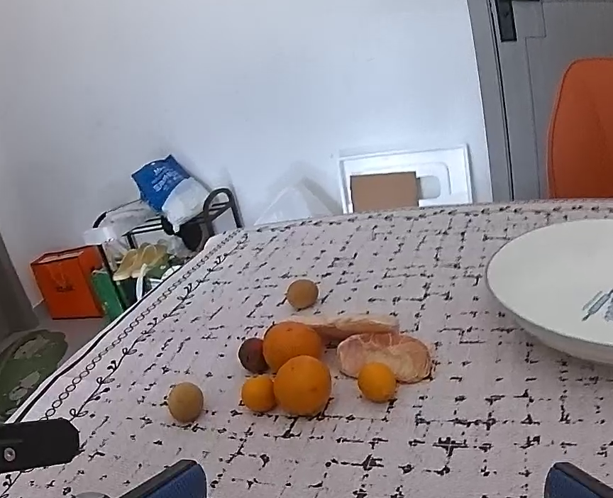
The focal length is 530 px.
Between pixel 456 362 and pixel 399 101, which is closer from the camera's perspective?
pixel 456 362

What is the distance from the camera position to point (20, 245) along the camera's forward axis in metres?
2.634

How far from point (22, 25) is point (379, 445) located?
2.674 metres

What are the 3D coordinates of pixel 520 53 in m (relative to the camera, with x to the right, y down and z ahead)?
(0.671, -0.667, 1.560)

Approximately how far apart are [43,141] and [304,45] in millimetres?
1422

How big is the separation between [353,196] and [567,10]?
100.6 centimetres

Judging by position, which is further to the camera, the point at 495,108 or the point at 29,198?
the point at 29,198

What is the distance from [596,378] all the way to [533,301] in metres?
0.093

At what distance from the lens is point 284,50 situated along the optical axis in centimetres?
185.9

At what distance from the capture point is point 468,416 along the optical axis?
0.291 metres

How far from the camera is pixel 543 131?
163.1 centimetres

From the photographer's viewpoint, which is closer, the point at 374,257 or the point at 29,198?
the point at 374,257

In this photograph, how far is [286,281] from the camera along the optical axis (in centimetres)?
53.0

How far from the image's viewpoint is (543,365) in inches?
12.42

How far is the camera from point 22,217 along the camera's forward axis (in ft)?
8.642

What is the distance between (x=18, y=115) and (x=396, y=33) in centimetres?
189.6

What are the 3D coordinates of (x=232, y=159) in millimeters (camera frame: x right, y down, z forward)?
(-300, -362, 2108)

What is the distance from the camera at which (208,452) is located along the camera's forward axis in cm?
32.0

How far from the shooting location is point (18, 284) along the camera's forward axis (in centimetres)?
259.7

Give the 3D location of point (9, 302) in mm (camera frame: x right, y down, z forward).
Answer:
(-1646, 225, 2588)

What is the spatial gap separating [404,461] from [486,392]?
0.073 meters

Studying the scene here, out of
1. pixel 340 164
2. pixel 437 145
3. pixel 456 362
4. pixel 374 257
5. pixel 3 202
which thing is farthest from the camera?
pixel 3 202

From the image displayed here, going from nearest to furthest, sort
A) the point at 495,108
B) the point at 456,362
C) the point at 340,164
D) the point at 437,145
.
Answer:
the point at 456,362 < the point at 495,108 < the point at 437,145 < the point at 340,164
